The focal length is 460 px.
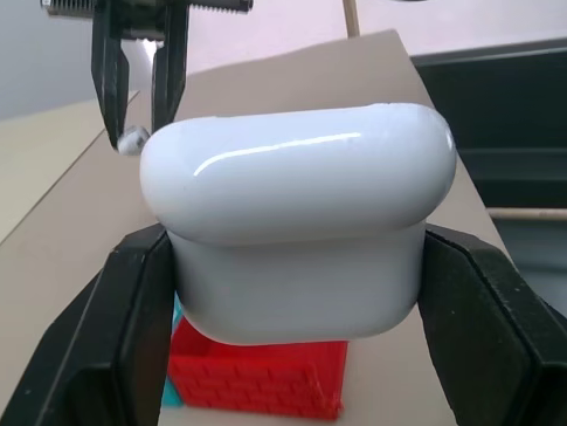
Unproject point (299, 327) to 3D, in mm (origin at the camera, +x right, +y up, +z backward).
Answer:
(3, -23, -94)

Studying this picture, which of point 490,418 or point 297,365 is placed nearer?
point 490,418

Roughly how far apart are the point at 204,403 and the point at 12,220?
326 mm

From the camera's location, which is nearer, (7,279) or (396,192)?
(396,192)

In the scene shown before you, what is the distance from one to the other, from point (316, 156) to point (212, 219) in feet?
0.064

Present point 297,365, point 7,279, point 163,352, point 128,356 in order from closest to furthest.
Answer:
1. point 128,356
2. point 163,352
3. point 297,365
4. point 7,279

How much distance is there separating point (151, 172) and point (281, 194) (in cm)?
2.2

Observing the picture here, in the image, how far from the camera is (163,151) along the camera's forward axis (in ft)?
0.244

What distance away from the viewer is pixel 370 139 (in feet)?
0.244

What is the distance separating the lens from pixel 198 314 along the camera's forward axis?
0.307 ft

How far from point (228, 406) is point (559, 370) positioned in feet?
0.519

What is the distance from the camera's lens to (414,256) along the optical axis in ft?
0.296

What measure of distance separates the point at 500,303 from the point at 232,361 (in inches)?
5.16

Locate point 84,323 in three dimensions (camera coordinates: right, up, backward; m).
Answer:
(-0.028, -0.016, -0.064)

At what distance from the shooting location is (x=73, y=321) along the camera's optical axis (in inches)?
2.54

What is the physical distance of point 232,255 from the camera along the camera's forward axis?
85 millimetres

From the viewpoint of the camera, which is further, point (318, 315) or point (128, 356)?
point (318, 315)

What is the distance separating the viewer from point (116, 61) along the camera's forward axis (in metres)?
0.199

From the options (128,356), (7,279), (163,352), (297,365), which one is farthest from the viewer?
(7,279)

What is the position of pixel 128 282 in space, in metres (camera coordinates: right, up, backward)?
(-0.025, -0.011, -0.073)

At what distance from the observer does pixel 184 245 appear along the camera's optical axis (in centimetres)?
8.6

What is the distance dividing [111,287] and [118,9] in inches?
6.86

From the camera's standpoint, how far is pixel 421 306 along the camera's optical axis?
0.096m
